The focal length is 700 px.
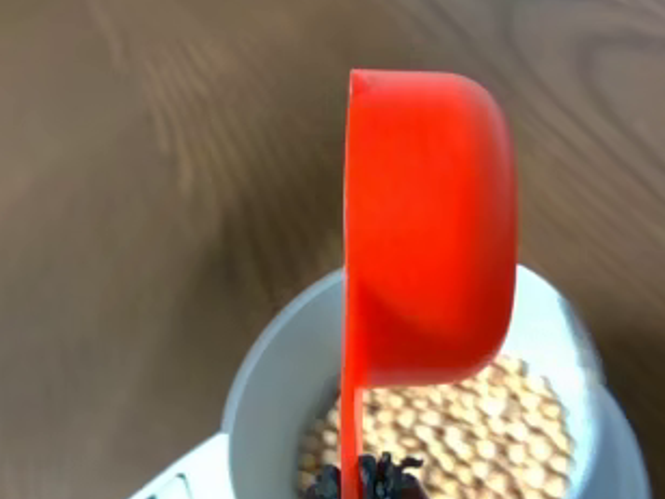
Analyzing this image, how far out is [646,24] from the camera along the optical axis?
1.341 ft

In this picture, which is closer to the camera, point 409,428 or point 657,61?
point 409,428

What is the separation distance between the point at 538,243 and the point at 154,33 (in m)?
0.467

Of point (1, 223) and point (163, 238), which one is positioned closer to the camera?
point (163, 238)

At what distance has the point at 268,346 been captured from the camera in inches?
9.87

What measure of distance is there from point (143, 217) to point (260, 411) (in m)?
0.272

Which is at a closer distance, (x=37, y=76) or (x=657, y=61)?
(x=657, y=61)

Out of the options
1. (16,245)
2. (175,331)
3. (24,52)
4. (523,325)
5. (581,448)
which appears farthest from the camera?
(24,52)

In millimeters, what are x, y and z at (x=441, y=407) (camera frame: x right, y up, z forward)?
(39, -57, 248)

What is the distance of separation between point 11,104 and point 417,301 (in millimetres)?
692

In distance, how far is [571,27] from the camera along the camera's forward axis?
43.4cm

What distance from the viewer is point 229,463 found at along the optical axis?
225mm

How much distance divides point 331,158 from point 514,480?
26.4cm

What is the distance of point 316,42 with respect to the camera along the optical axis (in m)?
0.541

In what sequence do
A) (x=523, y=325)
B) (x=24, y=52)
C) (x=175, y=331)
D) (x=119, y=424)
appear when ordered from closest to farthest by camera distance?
(x=523, y=325)
(x=119, y=424)
(x=175, y=331)
(x=24, y=52)

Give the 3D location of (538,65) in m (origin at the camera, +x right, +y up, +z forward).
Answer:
(0.124, 0.110, 0.423)

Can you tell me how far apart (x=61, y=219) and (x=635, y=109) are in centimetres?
39.6

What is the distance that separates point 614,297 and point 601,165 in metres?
0.082

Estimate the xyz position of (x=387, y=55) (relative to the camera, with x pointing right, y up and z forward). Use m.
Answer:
(0.039, 0.134, 0.494)

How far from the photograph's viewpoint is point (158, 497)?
307 mm

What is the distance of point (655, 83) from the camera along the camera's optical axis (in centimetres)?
37.7

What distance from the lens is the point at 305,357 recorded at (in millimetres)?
259

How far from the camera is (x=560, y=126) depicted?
384 millimetres
